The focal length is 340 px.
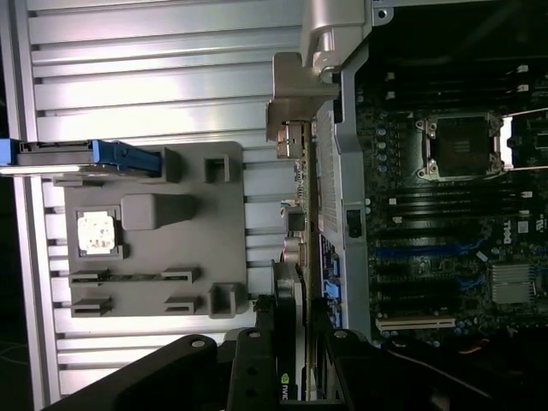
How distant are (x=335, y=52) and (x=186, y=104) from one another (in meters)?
0.23

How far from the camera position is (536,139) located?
376mm

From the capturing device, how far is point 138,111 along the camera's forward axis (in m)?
0.41

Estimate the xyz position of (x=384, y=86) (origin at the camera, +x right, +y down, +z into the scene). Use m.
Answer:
(0.123, -0.137, 0.372)

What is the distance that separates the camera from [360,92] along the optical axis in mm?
378

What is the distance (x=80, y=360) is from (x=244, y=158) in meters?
0.33

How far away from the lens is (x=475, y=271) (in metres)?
0.38

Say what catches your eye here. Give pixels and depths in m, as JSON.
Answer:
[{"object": "gpu", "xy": [290, 343], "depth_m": 0.139}]

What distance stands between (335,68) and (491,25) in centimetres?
15.9

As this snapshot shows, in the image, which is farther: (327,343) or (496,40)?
(496,40)

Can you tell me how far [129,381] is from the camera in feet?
0.26

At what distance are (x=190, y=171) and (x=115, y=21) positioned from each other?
0.668 feet

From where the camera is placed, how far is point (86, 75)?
40.8 cm

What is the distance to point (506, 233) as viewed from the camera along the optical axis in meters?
0.38

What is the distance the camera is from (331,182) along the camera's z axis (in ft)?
0.90

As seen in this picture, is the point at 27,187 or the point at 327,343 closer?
the point at 327,343

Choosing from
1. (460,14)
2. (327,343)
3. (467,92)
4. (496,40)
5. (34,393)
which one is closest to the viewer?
(327,343)

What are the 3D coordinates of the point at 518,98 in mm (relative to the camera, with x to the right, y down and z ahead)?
(274, -124, 373)
